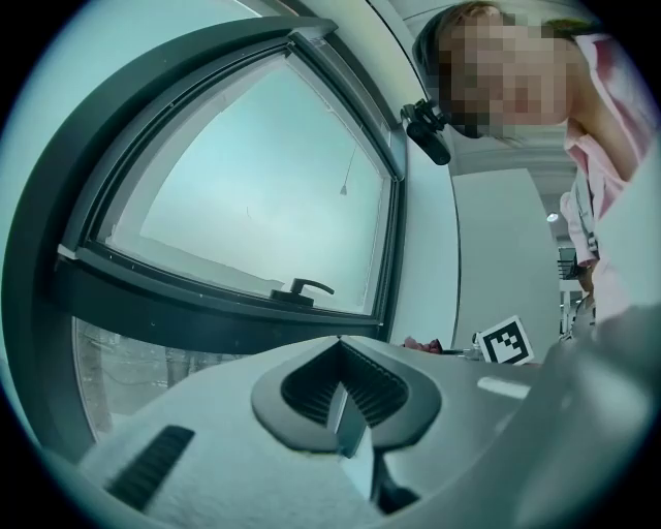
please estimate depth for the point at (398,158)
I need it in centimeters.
Roughly 86.5 cm.
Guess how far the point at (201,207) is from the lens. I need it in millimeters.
Roughly 232 mm.
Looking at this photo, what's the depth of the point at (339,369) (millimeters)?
Roughly 99 mm.
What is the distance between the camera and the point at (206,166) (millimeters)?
Roughly 226 mm.
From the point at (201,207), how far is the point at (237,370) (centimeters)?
Roughly 30.7 cm.
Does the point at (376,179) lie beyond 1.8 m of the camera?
No.
